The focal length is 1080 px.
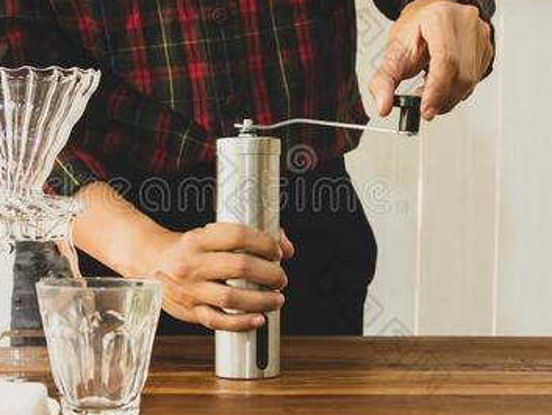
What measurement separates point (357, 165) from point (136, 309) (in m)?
1.02

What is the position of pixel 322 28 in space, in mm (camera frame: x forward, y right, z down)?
(1276, 56, -212)

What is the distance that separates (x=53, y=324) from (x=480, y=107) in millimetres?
1116

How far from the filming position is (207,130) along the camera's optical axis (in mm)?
1236

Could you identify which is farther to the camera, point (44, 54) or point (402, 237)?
point (402, 237)

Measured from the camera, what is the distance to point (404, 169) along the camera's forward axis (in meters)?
1.65

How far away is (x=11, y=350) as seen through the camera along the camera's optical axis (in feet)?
2.42

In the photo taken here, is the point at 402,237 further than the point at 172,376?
Yes

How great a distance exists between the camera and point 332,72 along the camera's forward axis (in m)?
1.30

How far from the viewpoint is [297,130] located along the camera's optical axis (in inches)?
50.0

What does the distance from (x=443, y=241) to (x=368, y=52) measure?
0.31 meters

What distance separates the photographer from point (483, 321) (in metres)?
1.69

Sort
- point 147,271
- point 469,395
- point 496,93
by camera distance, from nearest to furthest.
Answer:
point 469,395
point 147,271
point 496,93

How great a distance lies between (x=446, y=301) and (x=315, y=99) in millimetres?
525

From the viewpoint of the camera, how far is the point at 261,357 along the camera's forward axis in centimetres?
78

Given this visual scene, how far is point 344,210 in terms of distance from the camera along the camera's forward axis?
1367mm

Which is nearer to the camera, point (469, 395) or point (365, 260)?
point (469, 395)

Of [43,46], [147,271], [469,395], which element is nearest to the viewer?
[469,395]

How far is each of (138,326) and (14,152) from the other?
22cm

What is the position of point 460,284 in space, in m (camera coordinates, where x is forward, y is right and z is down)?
(1.68, 0.28, 0.12)

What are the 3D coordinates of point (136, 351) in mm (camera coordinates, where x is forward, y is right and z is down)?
(639, -83, 85)

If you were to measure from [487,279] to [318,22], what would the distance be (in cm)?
59

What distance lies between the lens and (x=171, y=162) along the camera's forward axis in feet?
4.07
